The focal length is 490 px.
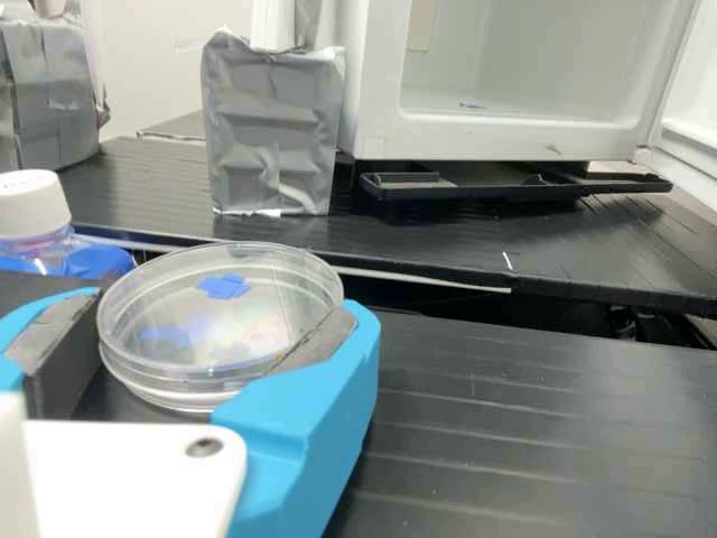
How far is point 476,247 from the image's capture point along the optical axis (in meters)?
0.349

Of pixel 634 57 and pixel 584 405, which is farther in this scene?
pixel 634 57

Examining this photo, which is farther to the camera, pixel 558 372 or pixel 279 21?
pixel 279 21

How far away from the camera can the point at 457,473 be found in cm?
13.1

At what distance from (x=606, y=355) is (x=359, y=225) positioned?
0.217 metres

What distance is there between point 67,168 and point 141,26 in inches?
34.35

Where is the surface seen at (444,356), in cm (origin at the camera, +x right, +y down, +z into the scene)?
(2.9, 3.2, 17.7)

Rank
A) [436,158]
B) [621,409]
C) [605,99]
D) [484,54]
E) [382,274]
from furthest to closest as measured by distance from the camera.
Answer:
[484,54], [605,99], [436,158], [382,274], [621,409]

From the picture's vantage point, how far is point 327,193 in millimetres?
376

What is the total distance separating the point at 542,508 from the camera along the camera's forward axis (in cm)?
12.4

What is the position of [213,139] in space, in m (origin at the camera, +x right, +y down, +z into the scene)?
(-0.106, -0.091, 0.346)

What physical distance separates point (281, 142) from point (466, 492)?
0.287m

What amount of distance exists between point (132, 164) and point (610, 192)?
453 mm

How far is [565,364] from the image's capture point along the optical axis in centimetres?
18.0

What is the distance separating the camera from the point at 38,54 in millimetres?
382

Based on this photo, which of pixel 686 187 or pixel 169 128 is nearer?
pixel 686 187

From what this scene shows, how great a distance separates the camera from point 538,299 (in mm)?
322

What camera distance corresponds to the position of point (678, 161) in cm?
46.8

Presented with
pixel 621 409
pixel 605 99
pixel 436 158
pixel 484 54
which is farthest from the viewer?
pixel 484 54

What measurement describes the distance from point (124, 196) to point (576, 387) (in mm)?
354

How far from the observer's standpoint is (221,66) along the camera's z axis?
328 millimetres

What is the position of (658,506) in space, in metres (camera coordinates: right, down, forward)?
(0.076, 0.062, 0.128)

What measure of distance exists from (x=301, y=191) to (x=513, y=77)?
16.22 inches
